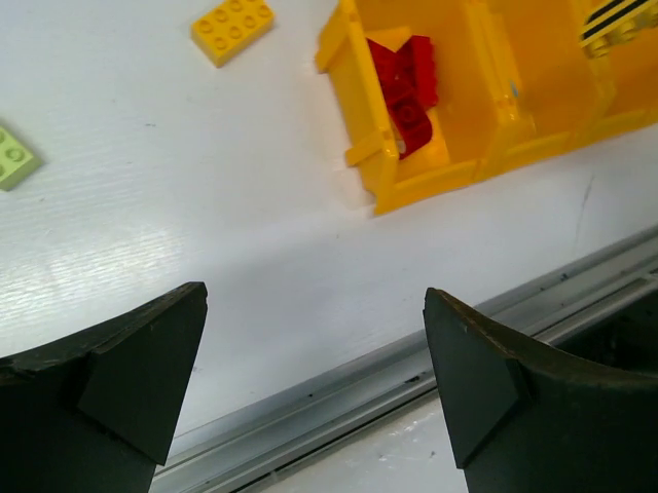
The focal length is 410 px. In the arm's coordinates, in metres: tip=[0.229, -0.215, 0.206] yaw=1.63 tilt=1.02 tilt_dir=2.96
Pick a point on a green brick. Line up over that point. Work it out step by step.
Green brick: at (19, 163)
Where the gripper would land: (237, 290)
Offset right in the picture ≈ -0.151 m
Offset up in the picture ≈ 0.085 m
Picture right, in the arm's axes = (cos(yaw), sin(yaw)) = (cos(1.63), sin(1.63)) = (-0.059, 0.998)
Picture up, in the arm's axes = (-sin(yaw), cos(yaw)) = (-0.998, -0.059)
Move = offset right × picture right + offset up × picture up = -0.151 × (-0.059, 0.998) + 0.085 × (-0.998, -0.059) = (-0.076, -0.156) m
Target = tip + move = (0.229, -0.215) + (-0.076, -0.156) = (0.153, -0.371) m
Distance to move = √((-0.076)² + (-0.156)²) = 0.174 m
Lined up to begin with (within 0.02 m)? 0.174 ≥ 0.02, so no
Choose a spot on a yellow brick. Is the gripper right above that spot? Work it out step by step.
Yellow brick: at (227, 30)
Where the gripper would land: (237, 290)
Offset right in the picture ≈ -0.018 m
Offset up in the picture ≈ 0.206 m
Picture right, in the arm's axes = (cos(yaw), sin(yaw)) = (cos(1.63), sin(1.63)) = (-0.059, 0.998)
Picture up, in the arm's axes = (-sin(yaw), cos(yaw)) = (-0.998, -0.059)
Move = offset right × picture right + offset up × picture up = -0.018 × (-0.059, 0.998) + 0.206 × (-0.998, -0.059) = (-0.205, -0.030) m
Target = tip + move = (0.229, -0.215) + (-0.205, -0.030) = (0.024, -0.245) m
Distance to move = √((-0.205)² + (-0.030)²) = 0.207 m
Lined up (within 0.02 m)? 0.207 ≥ 0.02, so no
